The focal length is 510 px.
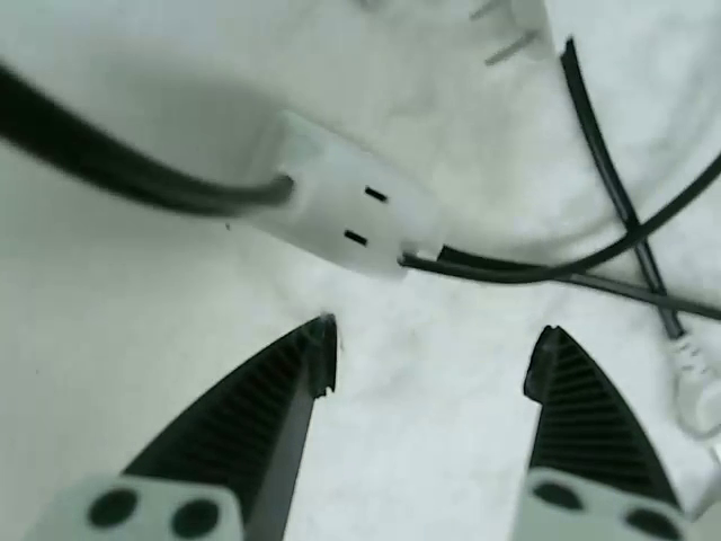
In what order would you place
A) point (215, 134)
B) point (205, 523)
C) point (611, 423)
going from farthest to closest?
point (215, 134) > point (611, 423) > point (205, 523)

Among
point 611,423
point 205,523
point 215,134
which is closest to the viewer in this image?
point 205,523

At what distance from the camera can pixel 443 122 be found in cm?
14.6

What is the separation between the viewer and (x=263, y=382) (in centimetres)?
10.5

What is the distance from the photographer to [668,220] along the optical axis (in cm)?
16.2

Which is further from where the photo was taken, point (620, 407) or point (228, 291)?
point (228, 291)

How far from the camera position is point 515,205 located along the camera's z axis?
155mm

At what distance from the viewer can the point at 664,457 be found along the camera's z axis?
18.8cm

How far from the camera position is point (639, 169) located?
160 millimetres

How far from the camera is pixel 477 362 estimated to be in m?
0.165

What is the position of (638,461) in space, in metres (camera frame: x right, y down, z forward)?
(0.042, 0.030, 0.082)

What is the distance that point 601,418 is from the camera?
3.62 inches

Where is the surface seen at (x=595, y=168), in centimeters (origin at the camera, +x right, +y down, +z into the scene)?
(6.9, -3.2, 15.7)

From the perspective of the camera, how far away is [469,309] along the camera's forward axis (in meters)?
0.160

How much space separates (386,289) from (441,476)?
69 millimetres

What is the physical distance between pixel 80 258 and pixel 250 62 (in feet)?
0.225

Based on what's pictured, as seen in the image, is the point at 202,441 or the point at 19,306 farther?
the point at 19,306

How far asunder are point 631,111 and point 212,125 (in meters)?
0.123

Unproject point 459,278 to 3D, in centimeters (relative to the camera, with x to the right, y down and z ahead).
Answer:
(2.7, 0.2, 15.7)

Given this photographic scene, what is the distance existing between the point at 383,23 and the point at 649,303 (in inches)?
4.76

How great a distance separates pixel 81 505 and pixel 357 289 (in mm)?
94

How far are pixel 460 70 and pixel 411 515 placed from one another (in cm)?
14.3

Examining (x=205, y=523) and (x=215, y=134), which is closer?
(x=205, y=523)
